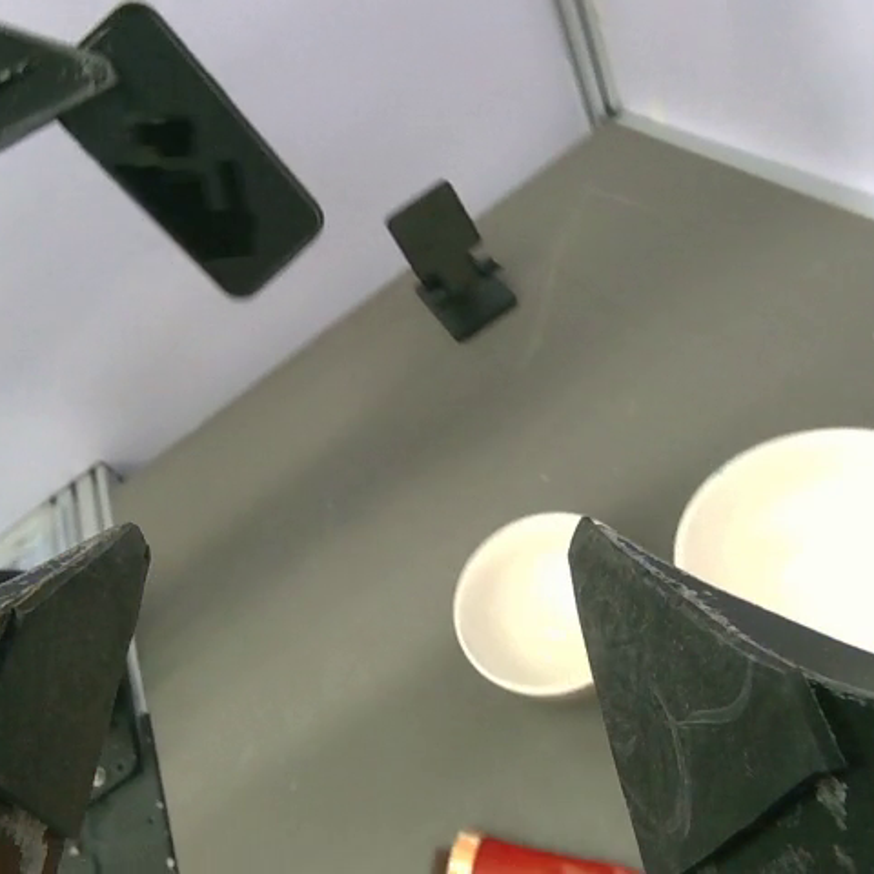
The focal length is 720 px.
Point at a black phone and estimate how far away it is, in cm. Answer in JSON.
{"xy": [164, 132], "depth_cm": 38.0}
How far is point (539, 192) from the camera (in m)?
0.776
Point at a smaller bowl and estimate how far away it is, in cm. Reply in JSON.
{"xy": [516, 618], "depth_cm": 46.5}
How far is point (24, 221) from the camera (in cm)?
68.1
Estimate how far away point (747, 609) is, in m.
0.099
